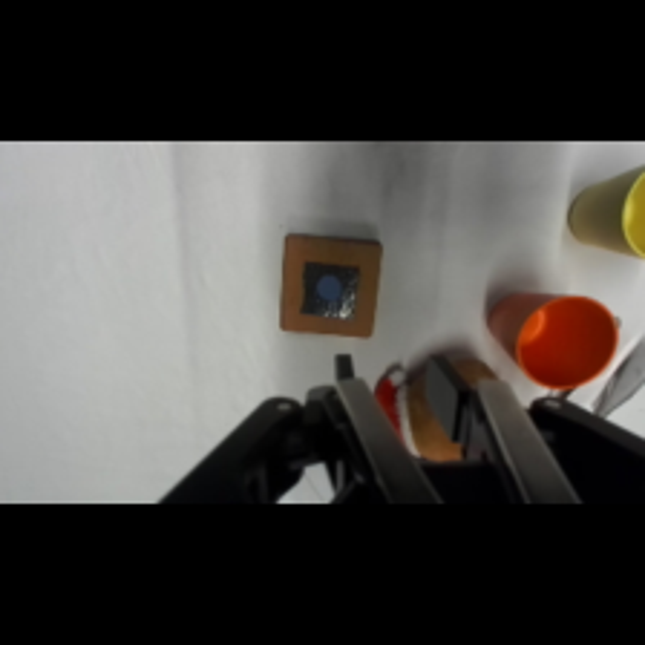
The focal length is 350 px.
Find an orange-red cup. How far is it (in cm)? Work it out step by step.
Location: (562, 344)
Endpoints: (554, 298), (554, 387)
Size in pixels = 387 − 298 = 89 px
True size ≈ 8.4 cm
Distance = focal length × true size / size in pixels = 350 × 8.4 / 89 = 33.0 cm
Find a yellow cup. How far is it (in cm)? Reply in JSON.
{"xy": [609, 217], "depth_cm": 27.4}
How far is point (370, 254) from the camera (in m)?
0.31
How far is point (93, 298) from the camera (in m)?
0.36
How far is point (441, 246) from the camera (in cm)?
34.2
